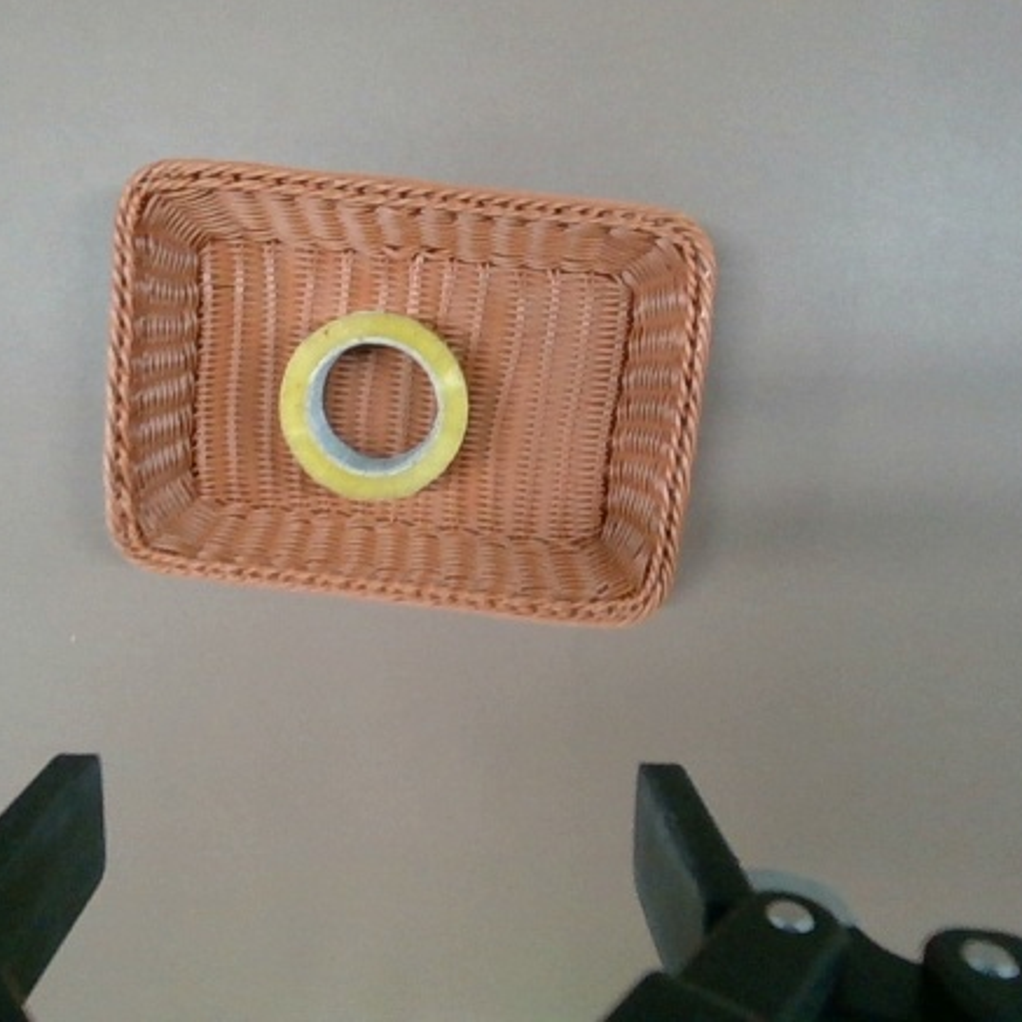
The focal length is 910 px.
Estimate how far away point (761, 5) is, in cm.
53.8
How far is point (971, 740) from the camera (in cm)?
61.0
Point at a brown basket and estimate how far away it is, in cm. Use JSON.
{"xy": [569, 307], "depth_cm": 56.8}
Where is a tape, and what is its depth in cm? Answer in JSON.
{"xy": [344, 471], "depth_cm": 55.2}
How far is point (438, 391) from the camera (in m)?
0.542
